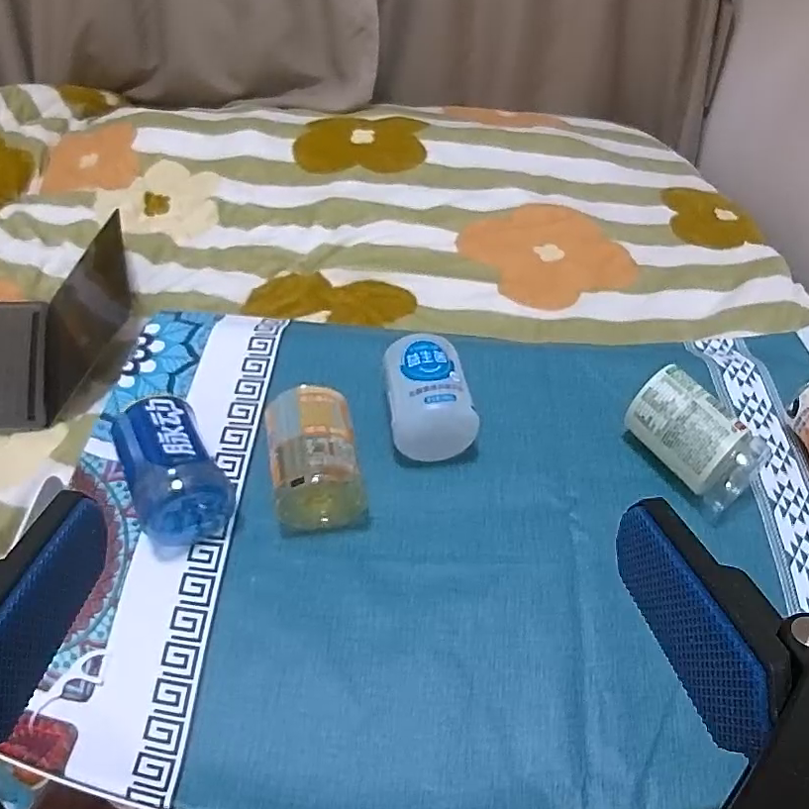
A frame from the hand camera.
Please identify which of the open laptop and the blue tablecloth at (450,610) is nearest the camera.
The blue tablecloth, by the look of it.
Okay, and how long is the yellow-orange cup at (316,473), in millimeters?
close to 98 mm
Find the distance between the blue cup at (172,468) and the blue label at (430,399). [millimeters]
Close to 170 mm.
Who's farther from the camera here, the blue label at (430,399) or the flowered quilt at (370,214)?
I think the flowered quilt.
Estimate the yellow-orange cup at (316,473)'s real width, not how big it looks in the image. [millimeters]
About 56 mm, judging by the image.
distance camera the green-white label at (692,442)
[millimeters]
The depth is 381 mm.
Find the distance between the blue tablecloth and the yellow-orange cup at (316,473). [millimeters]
It's about 119 mm.
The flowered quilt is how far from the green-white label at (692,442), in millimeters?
I'd say 724 mm.
